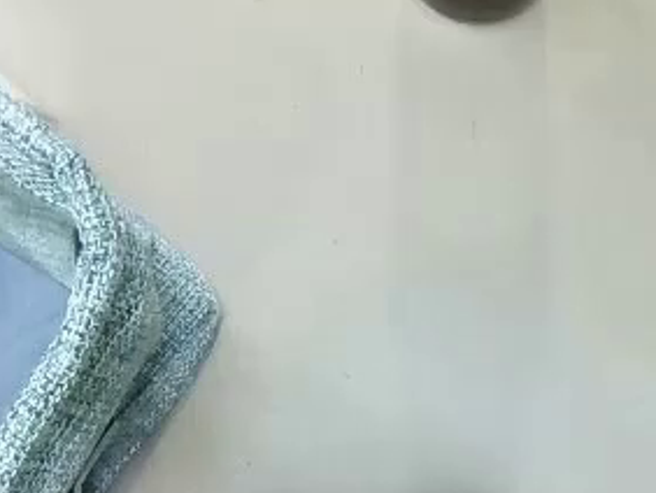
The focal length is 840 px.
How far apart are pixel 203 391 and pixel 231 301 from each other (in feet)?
0.10

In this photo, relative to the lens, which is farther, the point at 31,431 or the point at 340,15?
the point at 340,15

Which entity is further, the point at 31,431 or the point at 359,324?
the point at 359,324

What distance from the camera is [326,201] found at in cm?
28.1

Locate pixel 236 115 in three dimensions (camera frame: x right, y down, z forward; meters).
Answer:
(-0.032, -0.046, 0.288)

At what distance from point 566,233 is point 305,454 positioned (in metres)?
0.12

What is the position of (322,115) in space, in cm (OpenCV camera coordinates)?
(-0.2, -4.6, 28.9)

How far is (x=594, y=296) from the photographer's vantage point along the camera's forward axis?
0.28 m

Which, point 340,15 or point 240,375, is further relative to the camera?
point 340,15

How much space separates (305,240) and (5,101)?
0.430 ft

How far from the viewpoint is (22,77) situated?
288 mm

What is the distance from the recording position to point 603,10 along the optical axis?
1.008ft

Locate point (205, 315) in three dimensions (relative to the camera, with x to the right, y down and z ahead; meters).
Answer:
(-0.039, 0.021, 0.265)

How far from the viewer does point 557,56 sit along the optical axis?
11.83 inches

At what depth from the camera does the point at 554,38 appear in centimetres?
30.3

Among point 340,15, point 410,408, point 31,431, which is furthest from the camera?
point 340,15

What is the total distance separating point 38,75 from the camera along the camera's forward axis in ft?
0.95

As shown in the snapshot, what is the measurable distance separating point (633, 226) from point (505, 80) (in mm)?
70

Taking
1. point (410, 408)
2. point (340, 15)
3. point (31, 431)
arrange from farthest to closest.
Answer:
point (340, 15), point (410, 408), point (31, 431)

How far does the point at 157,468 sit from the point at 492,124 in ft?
0.54

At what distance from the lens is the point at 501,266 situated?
278 millimetres

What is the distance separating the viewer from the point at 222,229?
0.28m

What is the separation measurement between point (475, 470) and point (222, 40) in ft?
0.57
